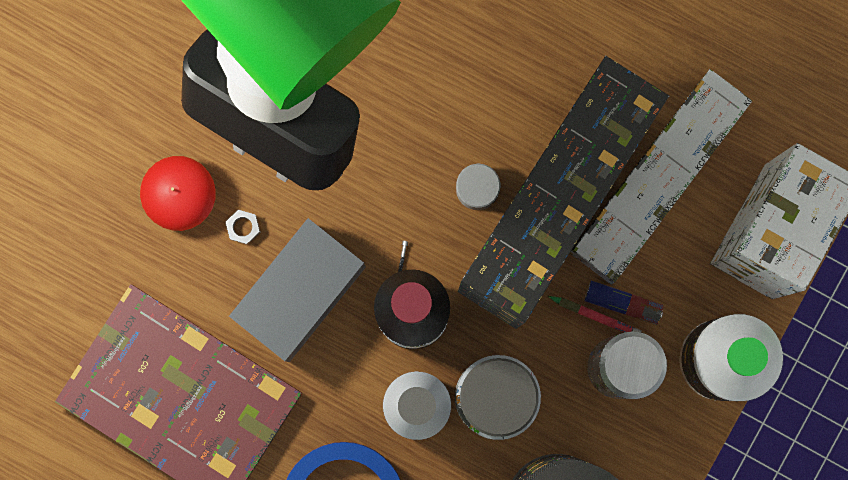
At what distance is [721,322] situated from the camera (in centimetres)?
169.2

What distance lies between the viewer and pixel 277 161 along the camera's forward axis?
1.50m

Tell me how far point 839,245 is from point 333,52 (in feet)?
4.97

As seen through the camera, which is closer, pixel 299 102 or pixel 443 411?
pixel 299 102

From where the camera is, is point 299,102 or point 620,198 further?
point 620,198

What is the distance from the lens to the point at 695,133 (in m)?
1.78

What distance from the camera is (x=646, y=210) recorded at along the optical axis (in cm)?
177.6

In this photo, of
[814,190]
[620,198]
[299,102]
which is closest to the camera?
[299,102]

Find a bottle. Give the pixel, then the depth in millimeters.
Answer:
[417,405], 1668 millimeters

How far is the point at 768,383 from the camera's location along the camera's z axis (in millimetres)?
1686

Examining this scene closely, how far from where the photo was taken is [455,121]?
182.0cm

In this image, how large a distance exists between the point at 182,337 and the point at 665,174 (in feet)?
1.40

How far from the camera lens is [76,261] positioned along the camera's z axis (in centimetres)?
181.2

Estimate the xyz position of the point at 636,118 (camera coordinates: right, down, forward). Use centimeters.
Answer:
(16.5, -9.4, 165.1)

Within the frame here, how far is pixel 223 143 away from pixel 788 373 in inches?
44.54

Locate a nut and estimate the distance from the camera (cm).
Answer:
[254, 227], 180.0 cm

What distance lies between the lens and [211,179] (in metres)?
1.78

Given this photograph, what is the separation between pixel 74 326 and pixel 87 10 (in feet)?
0.89

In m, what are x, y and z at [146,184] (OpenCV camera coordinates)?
(-0.231, -0.046, 1.768)
